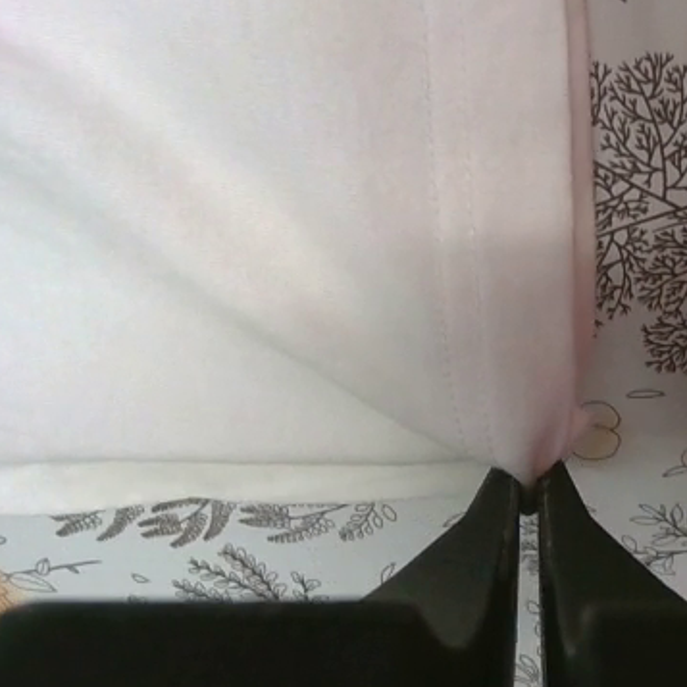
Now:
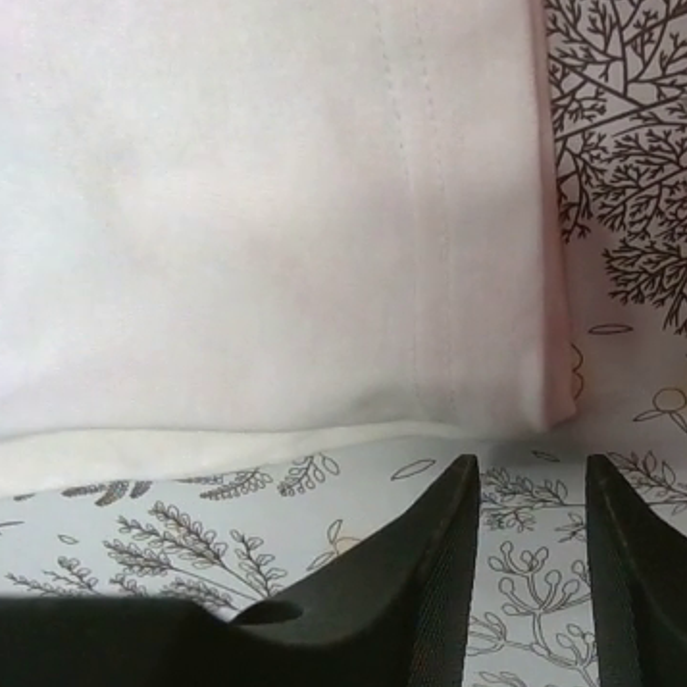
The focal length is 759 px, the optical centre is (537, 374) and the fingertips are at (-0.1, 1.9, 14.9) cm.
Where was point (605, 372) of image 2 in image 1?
[639, 432]
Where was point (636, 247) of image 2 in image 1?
[669, 324]
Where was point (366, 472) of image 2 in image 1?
[421, 519]
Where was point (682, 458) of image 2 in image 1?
out of view
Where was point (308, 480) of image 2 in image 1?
[368, 526]
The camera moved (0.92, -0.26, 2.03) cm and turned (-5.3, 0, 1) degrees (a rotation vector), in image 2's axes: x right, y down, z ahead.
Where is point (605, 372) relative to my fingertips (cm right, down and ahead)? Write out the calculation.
In image 1: (639, 432)
Lens distortion: small
With the camera's turn undone = (639, 432) rotated by (5.3, 0, -1) degrees = (639, 360)
Disparity in x = 639 - 605 = 34 px
Pixels from centre = 639 - 537 = 102 px
Depth = (focal length * move right - pixels from centre * move ahead) / disparity = (759 * 0.92 - 102 * 2.03) / 34 = (698.28 - 207.06) / 34 = 491.22 / 34 = 14.4 cm
Right of the camera = (x - centre x) * depth / focal length = (605 - 537) * 14.4 / 759 = 1.3 cm
Down from the camera = (y - centre y) * depth / focal length = (372 - 374) * 14.4 / 759 = 0.0 cm
From the fingertips = (right, down, depth) - fingertips = (1.3, 0.0, 14.4) - (-0.1, 1.9, 14.9) = (1.4, -1.9, -0.5) cm
If I closed now, would that point be between the fingertips? maybe
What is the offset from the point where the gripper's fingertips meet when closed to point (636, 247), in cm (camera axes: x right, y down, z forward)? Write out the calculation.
In image 1: (669, 324)
Lens distortion: small
With the camera's turn undone = (669, 324) rotated by (5.3, 0, -1) degrees = (669, 251)
Disparity in x = 669 - 636 = 33 px
Pixels from centre = 669 - 537 = 132 px
Depth = (focal length * move right - pixels from centre * move ahead) / disparity = (759 * 0.92 - 132 * 2.03) / 33 = (698.28 - 267.96) / 33 = 430.32 / 33 = 13.0 cm
Right of the camera = (x - centre x) * depth / focal length = (636 - 537) * 13.0 / 759 = 1.7 cm
Down from the camera = (y - centre y) * depth / focal length = (247 - 374) * 13.0 / 759 = -2.2 cm
From the fingertips = (right, down, depth) - fingertips = (1.7, -2.2, 13.0) - (-0.1, 1.9, 14.9) = (1.8, -4.1, -1.9) cm
If I closed now, would that point be between the fingertips? no
